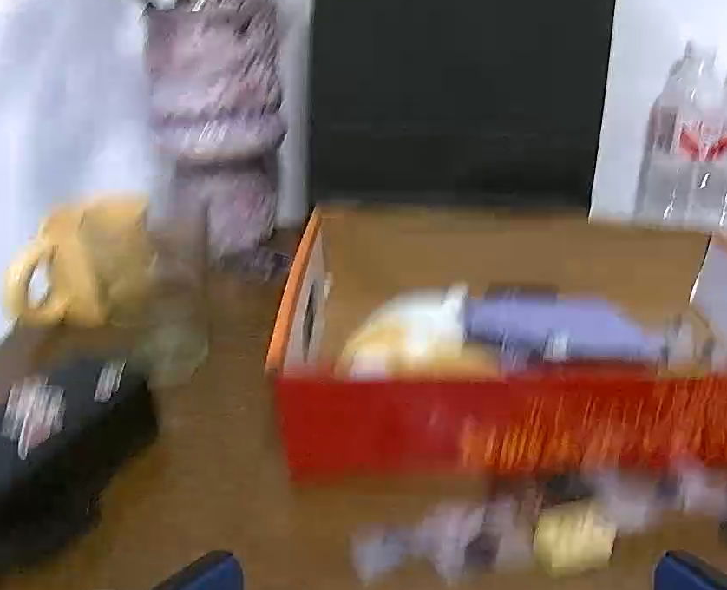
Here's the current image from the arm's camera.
Input: what is distance of point (x=604, y=83) to the camera
A) 264 millimeters B) 137 millimeters C) 71 millimeters D) 509 millimeters
Output: D)
Input: what is distance of point (x=98, y=101) to the camera
A) 1004 millimeters B) 667 millimeters
Output: B)
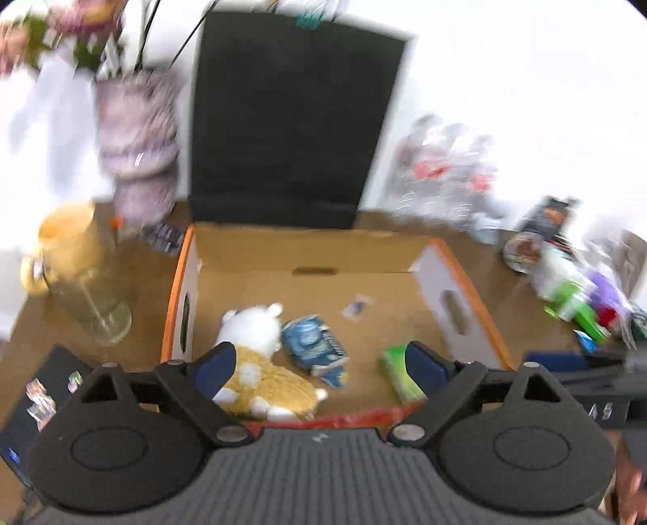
Input: what is distance of point (x=113, y=337) to the camera
A) 265 millimeters B) 171 millimeters
Output: A)
Input: what is distance of point (x=284, y=108) to the camera
A) 332 millimeters B) 230 millimeters
Output: A)
